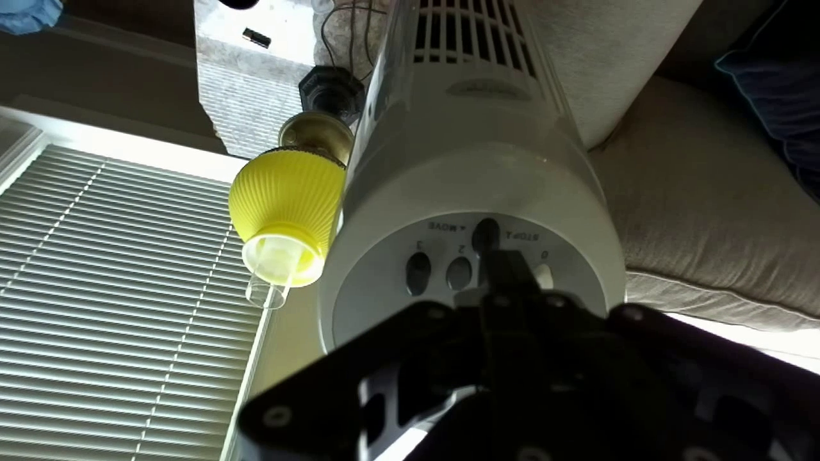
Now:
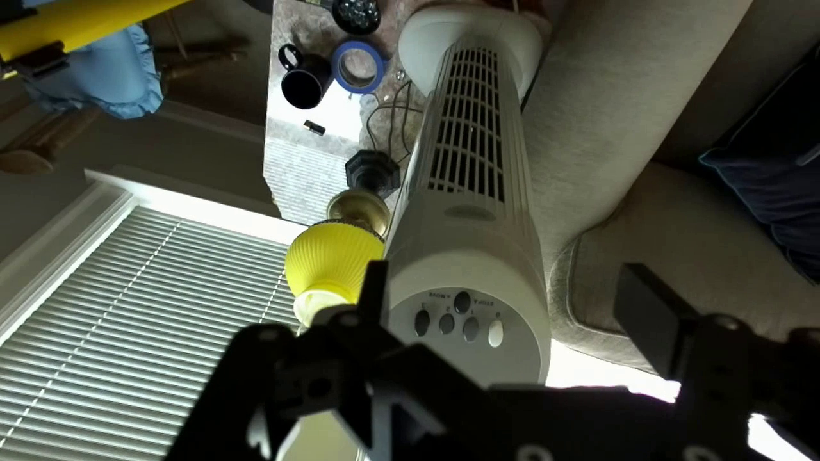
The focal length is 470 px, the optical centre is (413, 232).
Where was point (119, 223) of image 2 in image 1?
[27, 165]
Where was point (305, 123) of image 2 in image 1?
[244, 32]
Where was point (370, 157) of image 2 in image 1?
[328, 74]
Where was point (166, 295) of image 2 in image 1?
[92, 249]
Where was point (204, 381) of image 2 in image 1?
[148, 346]
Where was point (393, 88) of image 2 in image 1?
out of view
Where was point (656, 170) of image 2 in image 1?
[658, 84]
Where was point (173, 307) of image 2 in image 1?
[102, 262]
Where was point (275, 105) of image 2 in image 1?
[203, 9]
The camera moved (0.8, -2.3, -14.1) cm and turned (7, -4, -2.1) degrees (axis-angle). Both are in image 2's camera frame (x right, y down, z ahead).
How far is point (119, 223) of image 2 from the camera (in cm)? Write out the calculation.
Match in image 1: (27, 165)
Lens distortion: small
Corrected for the turn = (27, 165) rotated by (-7, 4, 2.1) degrees = (84, 212)
Disparity in x = 84 − 119 = -35 px
Pixels from centre = 84 − 413 = -329 px
Depth = (focal length × move right − pixels from centre × move ahead) ÷ disparity = (470 × 0.8 − (-329) × (-14.1)) ÷ (-35) = (376 − 4638.9) ÷ (-35) = -4262.9 ÷ (-35) = 121.8 cm
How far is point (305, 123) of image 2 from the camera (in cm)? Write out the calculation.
Match in image 1: (244, 32)
Lens distortion: small
Corrected for the turn = (244, 32) rotated by (-7, 4, 2.1) degrees = (292, 95)
Disparity in y = 95 − 123 = -28 px
Pixels from centre = 95 − 232 = -137 px
Depth = (focal length × move down − pixels from centre × move ahead) ÷ disparity = (470 × (-2.3) − (-137) × (-14.1)) ÷ (-28) = (-1081 − 1931.7) ÷ (-28) = -3012.7 ÷ (-28) = 107.6 cm
